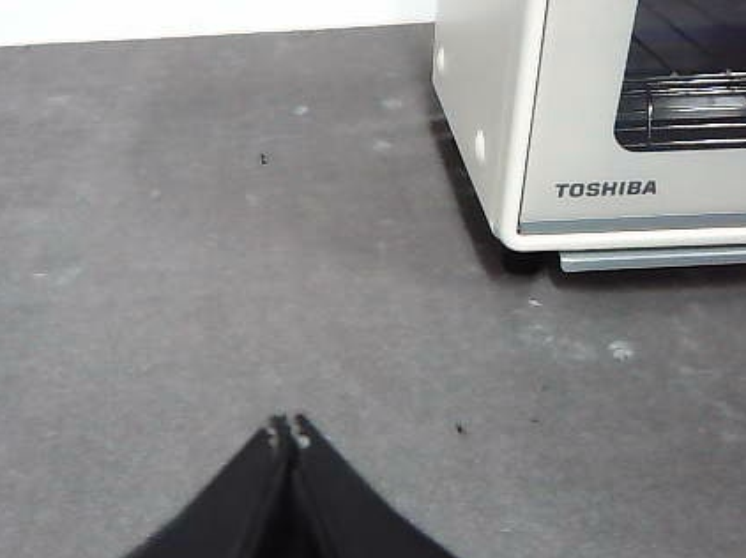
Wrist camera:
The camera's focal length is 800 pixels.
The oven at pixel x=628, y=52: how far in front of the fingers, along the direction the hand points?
210 mm

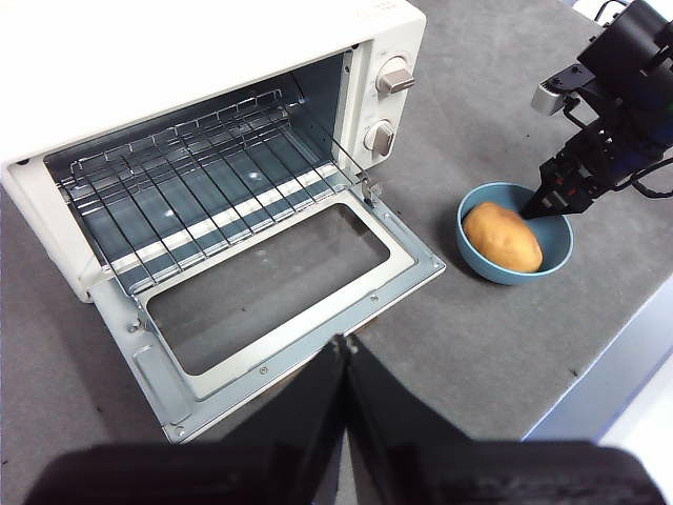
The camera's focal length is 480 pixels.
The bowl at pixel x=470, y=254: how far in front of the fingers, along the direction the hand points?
357 mm

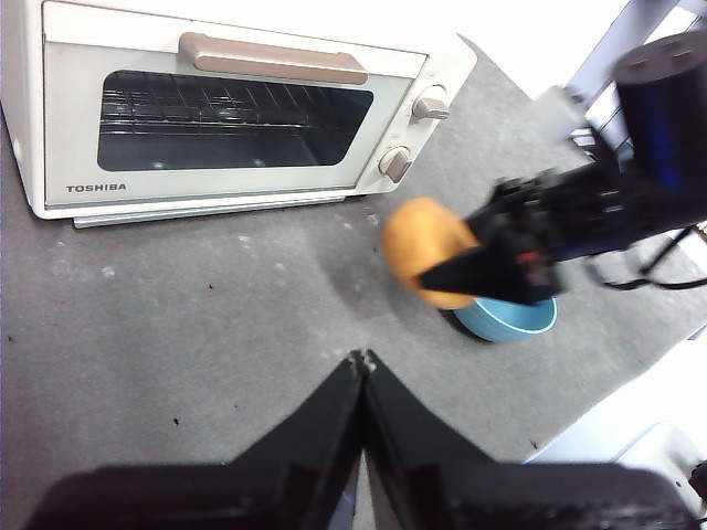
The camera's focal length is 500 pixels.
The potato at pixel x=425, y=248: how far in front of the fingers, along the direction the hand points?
254 mm

